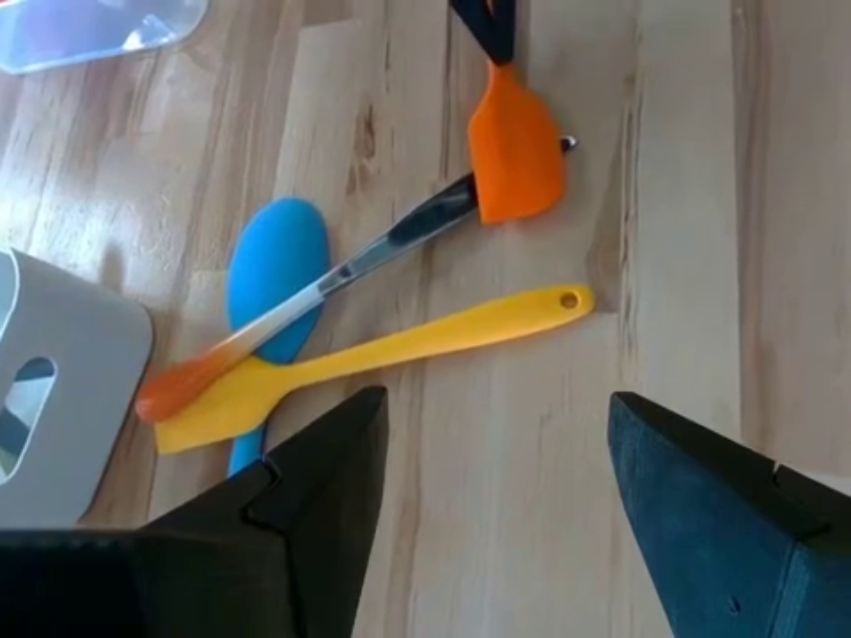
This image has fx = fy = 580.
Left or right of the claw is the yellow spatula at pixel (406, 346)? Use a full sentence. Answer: Relative to my fingers, the yellow spatula at pixel (406, 346) is on my left.
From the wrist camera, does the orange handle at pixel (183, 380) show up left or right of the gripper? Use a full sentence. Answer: Horizontally, the orange handle at pixel (183, 380) is offset from the gripper to the left.
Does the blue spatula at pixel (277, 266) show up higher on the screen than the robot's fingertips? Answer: Yes.
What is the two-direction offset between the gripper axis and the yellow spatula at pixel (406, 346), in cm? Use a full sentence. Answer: Aligning the claw with the yellow spatula at pixel (406, 346) in gripper coordinates takes 2.6cm to the left and 3.8cm down.
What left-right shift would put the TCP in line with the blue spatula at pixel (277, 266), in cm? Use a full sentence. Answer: Lining my fingers up with the blue spatula at pixel (277, 266) takes a sideways move of 9.0cm to the left.
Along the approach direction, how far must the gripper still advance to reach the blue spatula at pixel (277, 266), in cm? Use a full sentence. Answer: In the pointing direction, the distance still to close between the jaws and the blue spatula at pixel (277, 266) is 17.2cm.
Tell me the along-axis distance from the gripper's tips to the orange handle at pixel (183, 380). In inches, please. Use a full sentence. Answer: Moving straight along its axis, the tool tip reaches the level of the orange handle at pixel (183, 380) after 5.5in.
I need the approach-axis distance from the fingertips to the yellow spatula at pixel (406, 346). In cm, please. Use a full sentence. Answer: The axial distance from the jaws to the yellow spatula at pixel (406, 346) is 13.2cm.
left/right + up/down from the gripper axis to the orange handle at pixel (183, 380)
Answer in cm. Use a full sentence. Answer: The alignment correction needed for the orange handle at pixel (183, 380) in the gripper frame is 12.9cm to the left and 5.8cm down.
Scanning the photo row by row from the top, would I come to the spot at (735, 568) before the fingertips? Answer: No.
